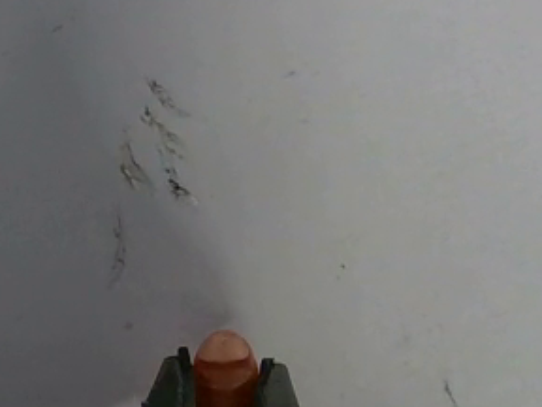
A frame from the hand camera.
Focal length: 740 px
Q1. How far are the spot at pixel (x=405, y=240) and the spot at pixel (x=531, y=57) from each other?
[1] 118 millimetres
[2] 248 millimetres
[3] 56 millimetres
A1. 3

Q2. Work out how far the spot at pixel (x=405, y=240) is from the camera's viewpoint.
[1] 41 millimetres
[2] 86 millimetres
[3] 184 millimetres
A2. 3

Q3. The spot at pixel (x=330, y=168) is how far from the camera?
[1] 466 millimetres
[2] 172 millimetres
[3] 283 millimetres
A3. 2

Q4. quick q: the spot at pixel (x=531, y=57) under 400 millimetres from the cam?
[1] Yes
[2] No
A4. 1

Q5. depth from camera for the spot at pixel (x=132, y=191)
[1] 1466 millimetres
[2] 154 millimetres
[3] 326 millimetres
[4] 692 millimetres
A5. 2

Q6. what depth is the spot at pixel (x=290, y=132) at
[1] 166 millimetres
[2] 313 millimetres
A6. 1

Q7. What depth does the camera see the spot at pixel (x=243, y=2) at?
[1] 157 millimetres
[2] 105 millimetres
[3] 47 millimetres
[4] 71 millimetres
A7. 1

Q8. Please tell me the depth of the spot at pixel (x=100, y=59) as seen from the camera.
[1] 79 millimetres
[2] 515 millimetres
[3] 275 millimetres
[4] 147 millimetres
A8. 4

